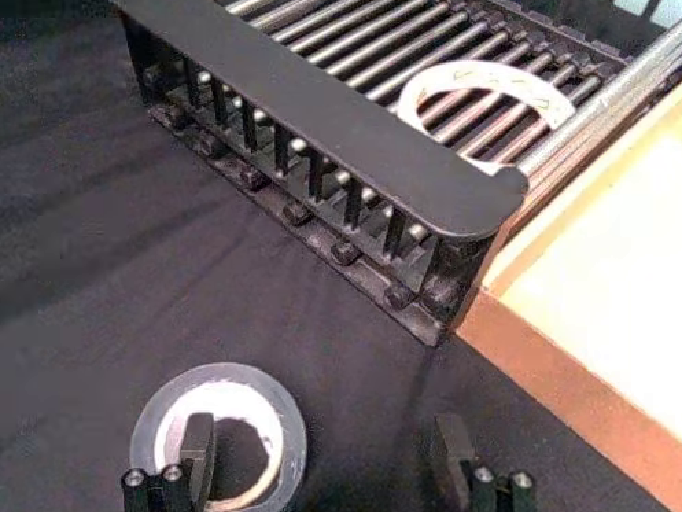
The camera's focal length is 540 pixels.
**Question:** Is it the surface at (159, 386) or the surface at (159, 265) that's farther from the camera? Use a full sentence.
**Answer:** When the surface at (159, 386) and the surface at (159, 265) are compared by camera distance, the farther is the surface at (159, 265).

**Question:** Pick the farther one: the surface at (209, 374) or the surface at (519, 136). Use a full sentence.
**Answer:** Measured from the camera, the farther of the surface at (209, 374) and the surface at (519, 136) is the surface at (519, 136).

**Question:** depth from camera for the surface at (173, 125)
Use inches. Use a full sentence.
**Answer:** The range from the camera to the surface at (173, 125) is 11.9 inches.

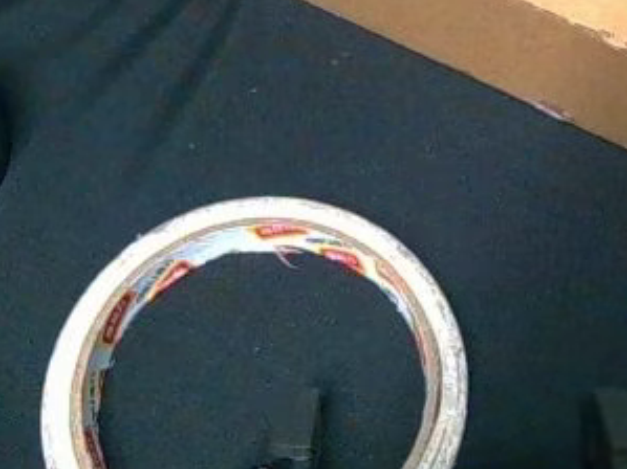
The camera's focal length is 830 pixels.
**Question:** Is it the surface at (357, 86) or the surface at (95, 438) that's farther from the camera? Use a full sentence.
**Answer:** When the surface at (357, 86) and the surface at (95, 438) are compared by camera distance, the farther is the surface at (357, 86).

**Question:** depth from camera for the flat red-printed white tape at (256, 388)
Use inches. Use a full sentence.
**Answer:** The range from the camera to the flat red-printed white tape at (256, 388) is 7.7 inches.

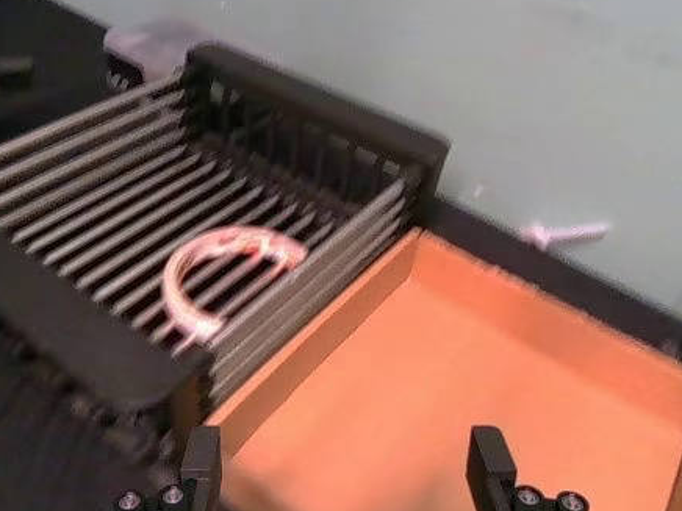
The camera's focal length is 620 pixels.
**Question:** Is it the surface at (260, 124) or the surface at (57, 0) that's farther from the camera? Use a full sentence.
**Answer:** When the surface at (260, 124) and the surface at (57, 0) are compared by camera distance, the farther is the surface at (57, 0).

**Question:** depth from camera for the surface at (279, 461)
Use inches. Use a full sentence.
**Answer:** The range from the camera to the surface at (279, 461) is 12.1 inches.

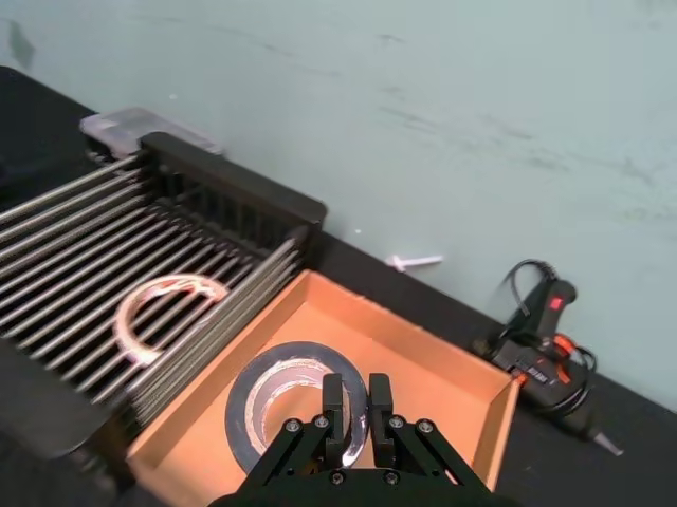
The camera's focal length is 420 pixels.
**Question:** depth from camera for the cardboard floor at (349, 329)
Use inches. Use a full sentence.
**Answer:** The range from the camera to the cardboard floor at (349, 329) is 15.2 inches.

